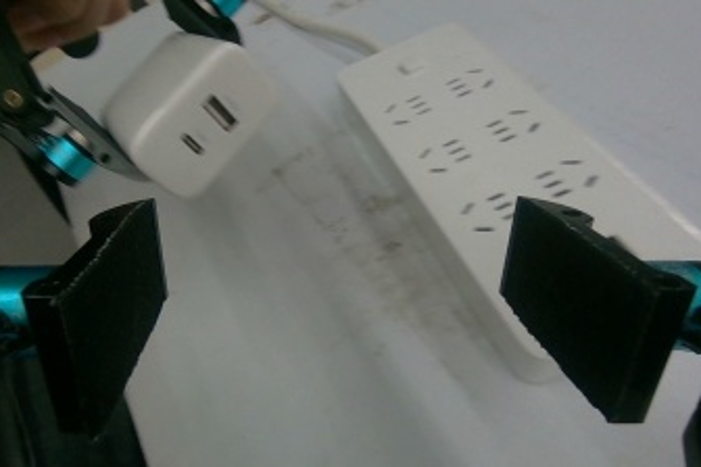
[request] How wide does the white plug adapter at (188, 109) measure?
[A] 2.9 cm [B] 4.6 cm
[reply] [B]
[request] Could you tell me how far apart the white plug adapter at (188, 109) and the power strip at (485, 146) really are?
[A] 16.1 cm [B] 9.7 cm
[reply] [A]
[request] Which sits closer to the camera, the white plug adapter at (188, 109) or the power strip at (485, 146), in this frame?
[A] the white plug adapter [B] the power strip
[reply] [A]
